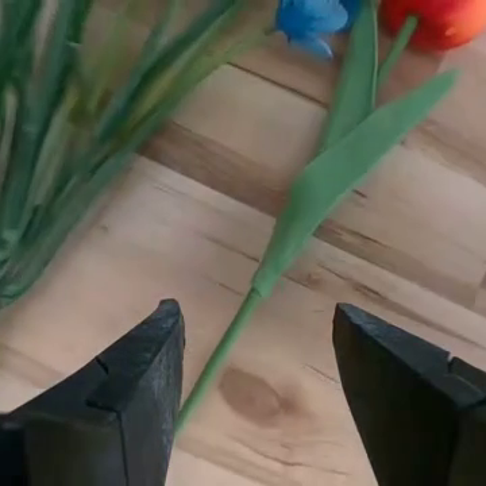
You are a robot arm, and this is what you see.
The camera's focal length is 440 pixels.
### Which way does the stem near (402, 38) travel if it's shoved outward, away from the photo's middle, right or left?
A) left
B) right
B

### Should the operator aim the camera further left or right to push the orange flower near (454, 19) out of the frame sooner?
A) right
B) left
B

